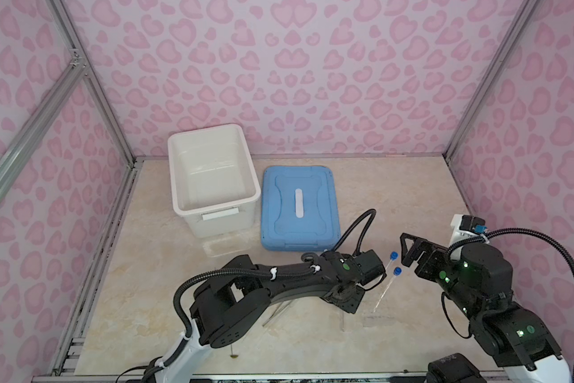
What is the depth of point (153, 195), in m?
1.126
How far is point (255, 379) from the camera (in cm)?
78.2
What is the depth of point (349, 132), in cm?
118.8
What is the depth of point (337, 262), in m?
0.656
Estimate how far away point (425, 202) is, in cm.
110.0
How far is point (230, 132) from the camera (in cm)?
108.3
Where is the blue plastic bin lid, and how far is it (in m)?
(298, 203), 1.079 m
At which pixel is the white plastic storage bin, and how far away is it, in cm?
(214, 183), 115.8 cm
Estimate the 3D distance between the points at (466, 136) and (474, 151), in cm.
6.4
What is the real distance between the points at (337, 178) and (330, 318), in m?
0.484
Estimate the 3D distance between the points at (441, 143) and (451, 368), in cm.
82.1
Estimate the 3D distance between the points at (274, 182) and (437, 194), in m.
0.545
